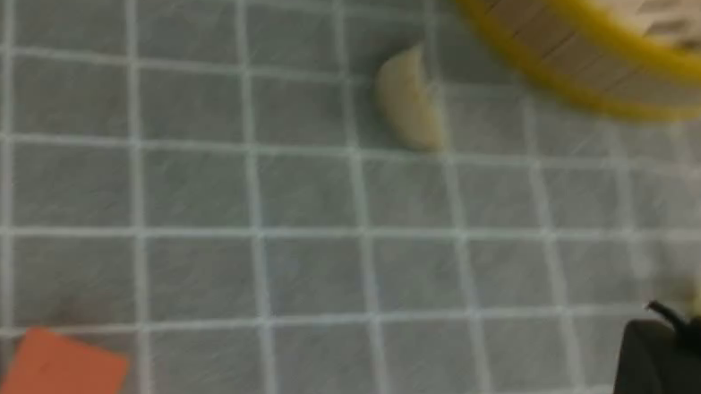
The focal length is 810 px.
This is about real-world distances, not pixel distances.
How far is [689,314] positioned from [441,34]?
0.19 metres

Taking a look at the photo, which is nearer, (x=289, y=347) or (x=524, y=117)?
(x=289, y=347)

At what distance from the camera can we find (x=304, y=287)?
0.35 metres

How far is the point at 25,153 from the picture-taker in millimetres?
323

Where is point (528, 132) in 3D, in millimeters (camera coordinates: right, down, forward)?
(92, -33, 416)

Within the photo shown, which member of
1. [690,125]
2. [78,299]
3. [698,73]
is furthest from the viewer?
[690,125]

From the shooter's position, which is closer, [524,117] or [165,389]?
[165,389]

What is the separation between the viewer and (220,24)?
1.223 feet

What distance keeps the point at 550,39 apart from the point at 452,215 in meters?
0.10

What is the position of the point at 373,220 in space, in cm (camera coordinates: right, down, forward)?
(1.1, 1.1, 36.7)

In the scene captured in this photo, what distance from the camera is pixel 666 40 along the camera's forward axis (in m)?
0.44

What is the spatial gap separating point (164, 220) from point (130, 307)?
3.8 centimetres

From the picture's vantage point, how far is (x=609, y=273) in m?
0.40

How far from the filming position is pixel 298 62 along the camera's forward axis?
0.38 metres

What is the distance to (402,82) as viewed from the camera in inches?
15.04

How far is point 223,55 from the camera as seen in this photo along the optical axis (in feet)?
1.21

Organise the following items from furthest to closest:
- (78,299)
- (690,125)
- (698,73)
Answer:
(690,125), (698,73), (78,299)

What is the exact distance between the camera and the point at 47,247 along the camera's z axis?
1.035 ft

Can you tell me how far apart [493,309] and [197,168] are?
0.15 metres

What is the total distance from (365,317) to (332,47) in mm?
132

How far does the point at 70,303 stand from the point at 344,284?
0.11m

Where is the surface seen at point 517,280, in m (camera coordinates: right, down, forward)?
(0.079, 0.040, 0.383)
